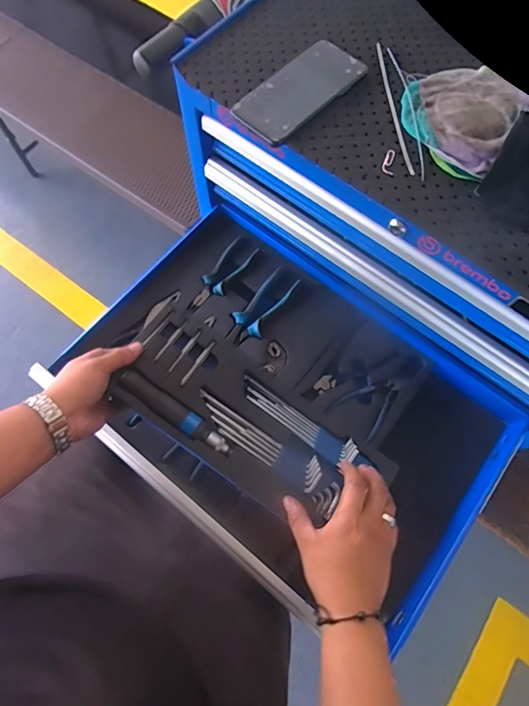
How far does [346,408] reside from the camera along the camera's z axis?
61.4cm

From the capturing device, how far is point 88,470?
1.771 feet

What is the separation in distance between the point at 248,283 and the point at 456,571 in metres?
1.118

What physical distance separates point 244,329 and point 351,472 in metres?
0.285

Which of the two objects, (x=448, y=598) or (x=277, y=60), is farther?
(x=448, y=598)

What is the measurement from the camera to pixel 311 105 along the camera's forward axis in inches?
18.76

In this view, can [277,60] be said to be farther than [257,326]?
No

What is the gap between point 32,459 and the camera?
16.78 inches

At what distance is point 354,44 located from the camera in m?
0.521

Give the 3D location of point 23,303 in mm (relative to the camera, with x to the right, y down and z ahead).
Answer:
(-861, -176, 1487)

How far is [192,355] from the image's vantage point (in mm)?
544

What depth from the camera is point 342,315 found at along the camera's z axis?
65.6cm

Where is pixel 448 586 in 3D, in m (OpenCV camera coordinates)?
(0.542, 0.685, 1.220)

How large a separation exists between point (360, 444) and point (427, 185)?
341 mm

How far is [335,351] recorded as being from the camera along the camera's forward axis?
0.642 m

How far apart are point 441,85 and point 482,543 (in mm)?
1231

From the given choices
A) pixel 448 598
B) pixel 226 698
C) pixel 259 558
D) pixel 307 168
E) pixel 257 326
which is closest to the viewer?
pixel 226 698

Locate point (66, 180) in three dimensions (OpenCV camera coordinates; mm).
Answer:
(-805, -700, 1692)

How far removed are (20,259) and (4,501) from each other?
4.337ft

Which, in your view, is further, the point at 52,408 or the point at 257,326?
the point at 257,326

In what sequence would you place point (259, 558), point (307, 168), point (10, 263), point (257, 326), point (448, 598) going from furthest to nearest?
point (10, 263) → point (448, 598) → point (257, 326) → point (259, 558) → point (307, 168)

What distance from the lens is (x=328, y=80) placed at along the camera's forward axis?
1.594 feet

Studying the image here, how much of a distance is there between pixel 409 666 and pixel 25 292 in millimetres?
1715
